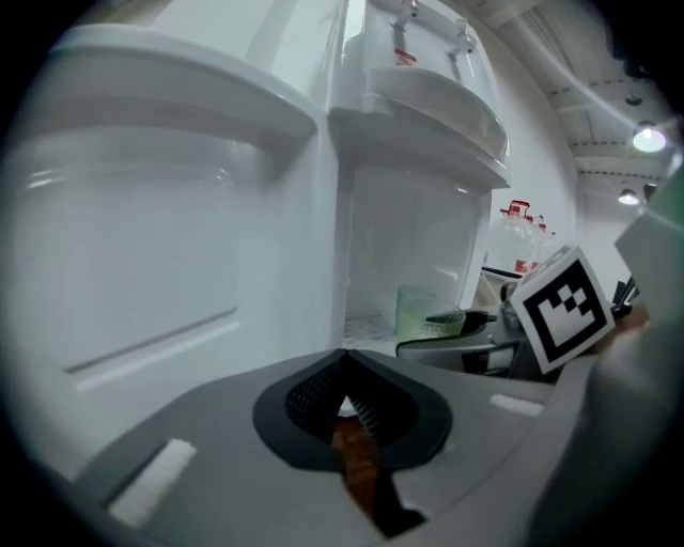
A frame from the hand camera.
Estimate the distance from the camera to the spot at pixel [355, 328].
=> 34.7 cm
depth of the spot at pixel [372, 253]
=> 36.7 cm
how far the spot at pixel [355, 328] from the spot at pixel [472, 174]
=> 36.1 cm
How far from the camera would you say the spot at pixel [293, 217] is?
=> 12.5 cm
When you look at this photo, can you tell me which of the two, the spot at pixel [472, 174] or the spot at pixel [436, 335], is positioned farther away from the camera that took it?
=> The spot at pixel [472, 174]
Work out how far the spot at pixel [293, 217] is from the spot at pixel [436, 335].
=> 17.8 cm
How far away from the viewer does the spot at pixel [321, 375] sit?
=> 7.8 cm
